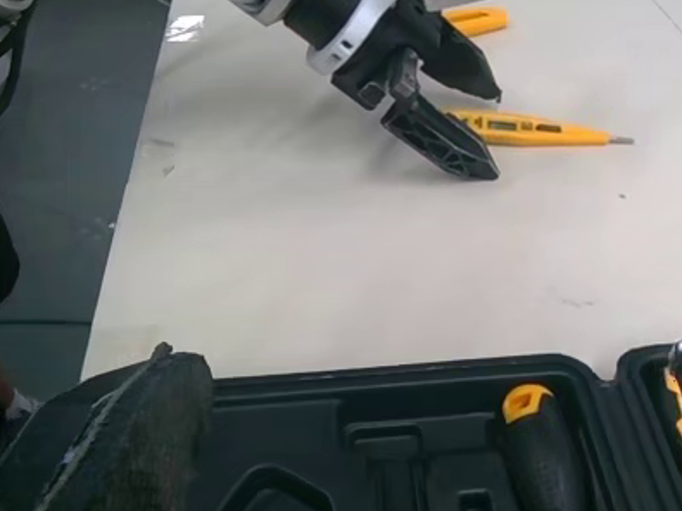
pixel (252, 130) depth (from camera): 16.3 inches
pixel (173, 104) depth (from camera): 17.4 inches
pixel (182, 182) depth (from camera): 15.0 inches
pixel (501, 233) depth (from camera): 13.0 inches
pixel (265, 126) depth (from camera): 16.3 inches
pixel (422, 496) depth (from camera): 8.9 inches
